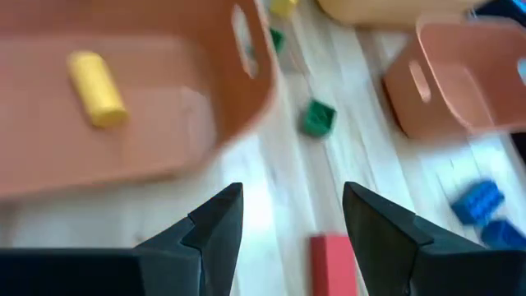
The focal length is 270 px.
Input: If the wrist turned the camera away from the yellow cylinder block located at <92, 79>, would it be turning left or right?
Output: Right
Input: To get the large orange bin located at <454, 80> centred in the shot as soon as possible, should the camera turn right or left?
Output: Right
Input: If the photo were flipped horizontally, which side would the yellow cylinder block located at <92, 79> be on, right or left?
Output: Right
